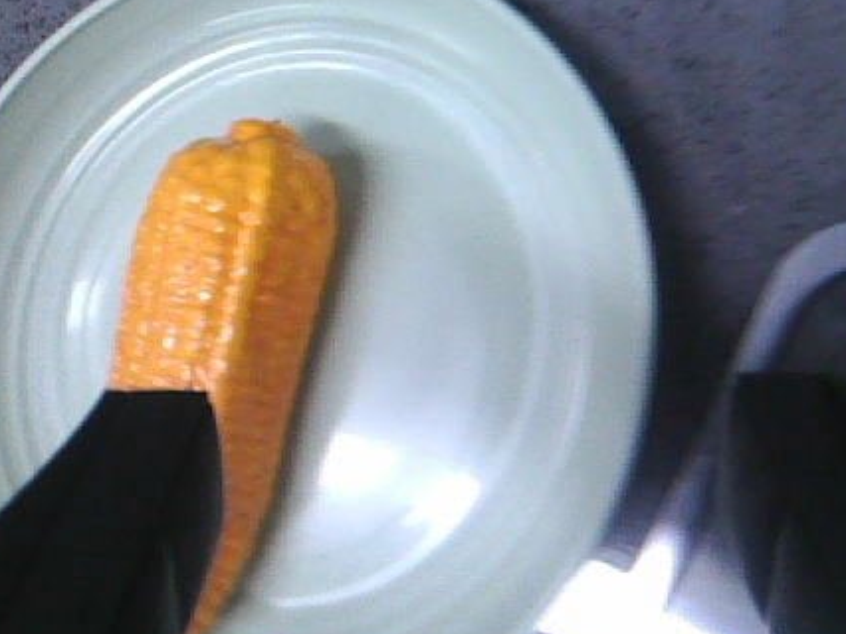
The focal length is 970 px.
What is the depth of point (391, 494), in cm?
23.5
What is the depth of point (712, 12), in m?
0.24
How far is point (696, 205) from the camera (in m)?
0.23
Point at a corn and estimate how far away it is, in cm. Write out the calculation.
Position in the image: (224, 274)
Opposite edges: (115, 354), (295, 400)
Span in pixels = sqrt((295 - 115)**2 + (400 - 354)**2) = 186 px
Actual span ~ 4.2 cm
Distance = focal length * actual span / span in pixels = 970 * 4.2 / 186 = 21.9 cm
